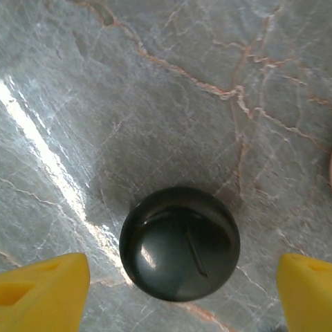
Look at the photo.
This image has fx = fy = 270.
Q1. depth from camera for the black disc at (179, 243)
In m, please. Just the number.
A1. 0.11

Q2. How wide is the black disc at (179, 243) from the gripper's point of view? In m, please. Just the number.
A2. 0.05

